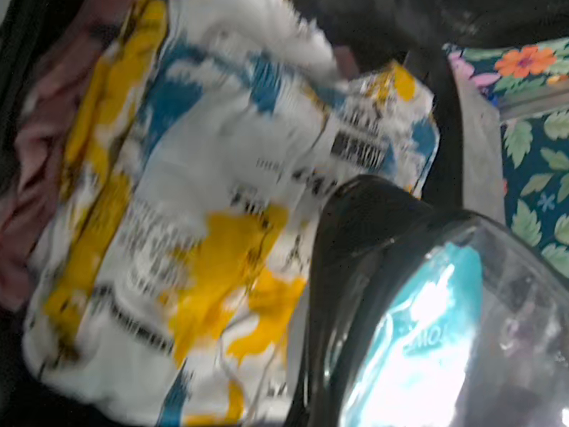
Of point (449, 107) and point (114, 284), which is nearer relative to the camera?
point (114, 284)

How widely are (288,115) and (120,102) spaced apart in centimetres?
10.6

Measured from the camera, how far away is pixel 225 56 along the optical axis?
0.900 ft

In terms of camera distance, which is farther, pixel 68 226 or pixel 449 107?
pixel 449 107

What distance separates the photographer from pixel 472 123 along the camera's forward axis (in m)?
0.747

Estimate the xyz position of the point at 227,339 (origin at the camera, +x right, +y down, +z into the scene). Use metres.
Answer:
(-0.030, 0.065, 0.297)

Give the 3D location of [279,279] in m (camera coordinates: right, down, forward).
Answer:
(-0.002, 0.037, 0.317)

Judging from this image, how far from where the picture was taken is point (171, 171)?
250 millimetres

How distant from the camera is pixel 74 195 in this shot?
0.697 feet

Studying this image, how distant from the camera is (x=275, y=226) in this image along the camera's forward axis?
299 millimetres

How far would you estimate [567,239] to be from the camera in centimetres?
78.2

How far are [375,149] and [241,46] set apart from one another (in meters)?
0.142

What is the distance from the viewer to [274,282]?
1.036 feet

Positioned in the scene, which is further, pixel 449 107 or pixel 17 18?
pixel 449 107

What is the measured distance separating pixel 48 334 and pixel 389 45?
1.123 feet

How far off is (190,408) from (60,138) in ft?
0.457

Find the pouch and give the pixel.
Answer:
(484, 419)

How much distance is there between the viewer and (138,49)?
0.754 feet
